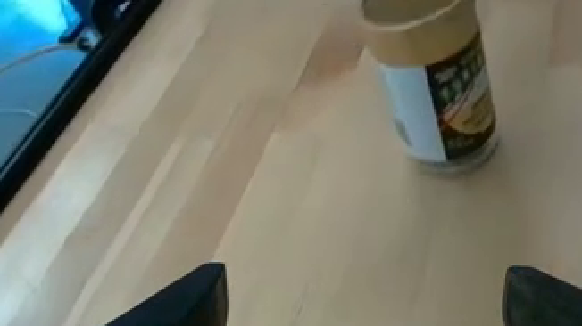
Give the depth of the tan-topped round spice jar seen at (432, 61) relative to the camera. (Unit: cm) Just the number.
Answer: 29.1
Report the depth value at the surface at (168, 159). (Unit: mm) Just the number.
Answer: 469
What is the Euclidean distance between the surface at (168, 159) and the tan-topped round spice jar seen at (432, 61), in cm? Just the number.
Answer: 25.1
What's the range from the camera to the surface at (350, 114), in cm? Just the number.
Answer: 42.1
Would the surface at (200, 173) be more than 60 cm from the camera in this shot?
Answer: Nope
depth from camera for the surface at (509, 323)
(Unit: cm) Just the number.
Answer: 10.2
